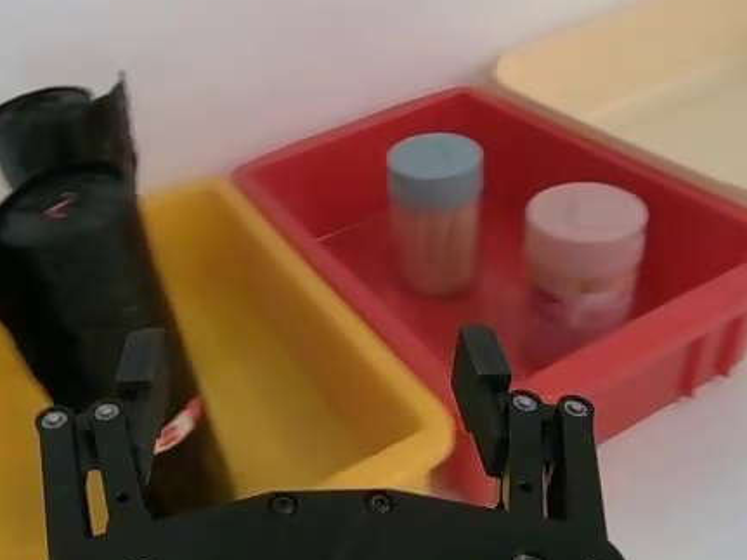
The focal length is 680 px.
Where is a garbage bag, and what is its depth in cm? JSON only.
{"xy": [80, 285], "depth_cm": 20.8}
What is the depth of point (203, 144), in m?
0.439
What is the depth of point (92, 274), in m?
0.208
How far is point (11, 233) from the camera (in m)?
0.205
